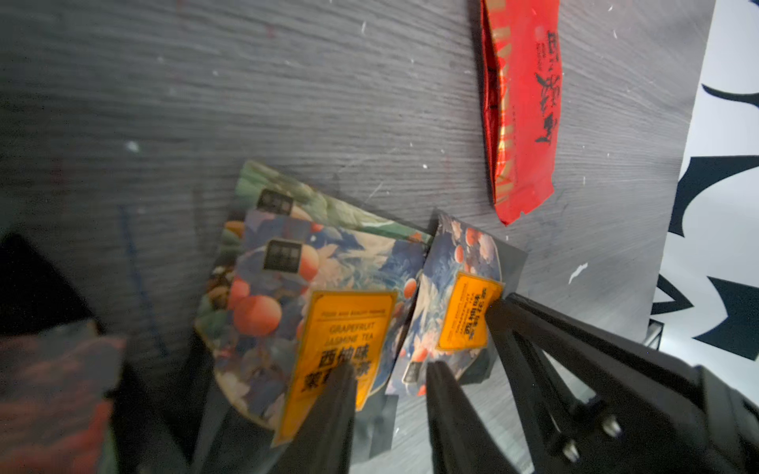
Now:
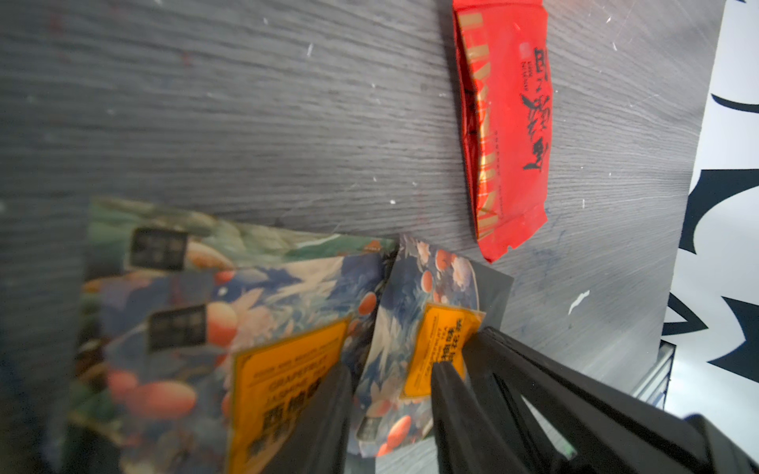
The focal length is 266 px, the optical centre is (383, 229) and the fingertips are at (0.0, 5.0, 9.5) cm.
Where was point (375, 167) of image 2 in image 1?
[412, 134]
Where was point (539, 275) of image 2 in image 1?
[544, 244]
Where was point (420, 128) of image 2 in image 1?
[448, 101]
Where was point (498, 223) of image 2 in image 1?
[512, 190]
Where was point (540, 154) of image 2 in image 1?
[550, 129]
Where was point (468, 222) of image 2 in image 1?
[486, 189]
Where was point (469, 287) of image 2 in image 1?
[492, 260]
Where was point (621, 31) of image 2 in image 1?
[621, 19]
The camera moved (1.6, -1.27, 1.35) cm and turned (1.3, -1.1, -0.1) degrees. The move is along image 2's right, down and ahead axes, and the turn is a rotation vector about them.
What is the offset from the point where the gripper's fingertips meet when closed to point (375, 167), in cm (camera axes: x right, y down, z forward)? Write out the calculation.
Same point in image 1: (412, 134)
Lens distortion: small
Corrected for the turn = (412, 134) rotated by (-1.3, 1.1, 0.1) degrees = (417, 141)
Parallax in x = 417 - 375 = 42 px
Pixels from centre = 417 - 383 = 34 px
Depth = (focal length · move right - pixels from centre · move ahead) / parallax = (266 · 1.6 - 34 · 1.35) / 42 = (425.6 - 45.9) / 42 = 379.7 / 42 = 9.0 cm
Right of the camera = (x - centre x) · depth / focal length = (375 - 383) · 9.0 / 266 = -0.3 cm
Down from the camera = (y - centre y) · depth / focal length = (167 - 229) · 9.0 / 266 = -2.1 cm
Offset = (right, down, depth) - fingertips = (-0.3, -2.1, 9.0) - (0.0, 5.0, 9.5) = (-0.3, -7.1, -0.5) cm
Would the fingertips close on that exact spot? no
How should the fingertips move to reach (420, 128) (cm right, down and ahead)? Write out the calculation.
Same point in image 1: (448, 101)
Lens distortion: small
Corrected for the turn = (448, 101) rotated by (-1.3, 1.1, 0.1) degrees = (453, 108)
Parallax in x = 453 - 420 = 33 px
Pixels from centre = 453 - 383 = 70 px
Depth = (focal length · move right - pixels from centre · move ahead) / parallax = (266 · 1.6 - 70 · 1.35) / 33 = (425.6 - 94.5) / 33 = 331.1 / 33 = 10.0 cm
Right of the camera ≈ 1.4 cm
Down from the camera ≈ -3.6 cm
Offset = (right, down, depth) - fingertips = (1.4, -3.6, 10.0) - (0.0, 5.0, 9.5) = (1.4, -8.6, 0.5) cm
Would the fingertips close on that exact spot? no
